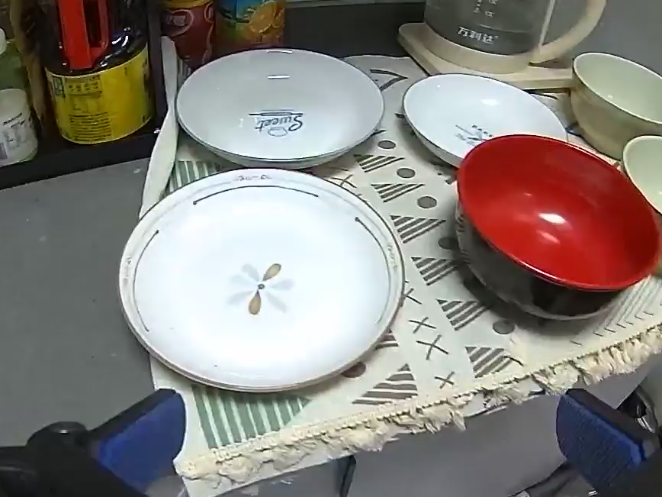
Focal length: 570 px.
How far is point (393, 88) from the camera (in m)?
0.634
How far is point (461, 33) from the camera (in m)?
0.621
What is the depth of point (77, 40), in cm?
40.2
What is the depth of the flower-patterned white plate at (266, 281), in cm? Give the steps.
Real size ≈ 20.4 cm
Edges: (119, 280), (403, 280)
Apparent size = 403 - 119 = 284 px
Depth = focal length × real size / apparent size = 570 × 20.4 / 284 = 40.9 cm
